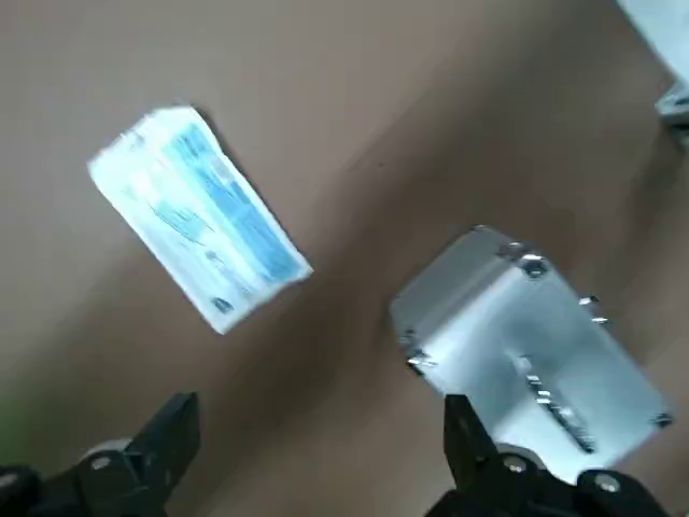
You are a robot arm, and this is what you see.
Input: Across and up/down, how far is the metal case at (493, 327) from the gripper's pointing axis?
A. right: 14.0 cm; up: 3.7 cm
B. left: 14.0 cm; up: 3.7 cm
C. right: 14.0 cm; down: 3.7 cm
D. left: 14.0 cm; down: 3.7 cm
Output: C
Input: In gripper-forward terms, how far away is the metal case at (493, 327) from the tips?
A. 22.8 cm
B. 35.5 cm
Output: A
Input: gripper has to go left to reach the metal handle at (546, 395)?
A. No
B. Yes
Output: A
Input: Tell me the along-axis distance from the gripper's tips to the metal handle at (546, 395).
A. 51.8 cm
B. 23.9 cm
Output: B
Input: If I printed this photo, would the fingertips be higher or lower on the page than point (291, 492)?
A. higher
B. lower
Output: A
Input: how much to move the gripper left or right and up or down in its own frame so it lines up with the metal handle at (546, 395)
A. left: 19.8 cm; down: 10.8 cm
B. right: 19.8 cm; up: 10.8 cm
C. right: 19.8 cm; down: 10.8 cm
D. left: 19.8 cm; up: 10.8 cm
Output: C
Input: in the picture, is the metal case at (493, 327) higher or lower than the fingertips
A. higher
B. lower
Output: A
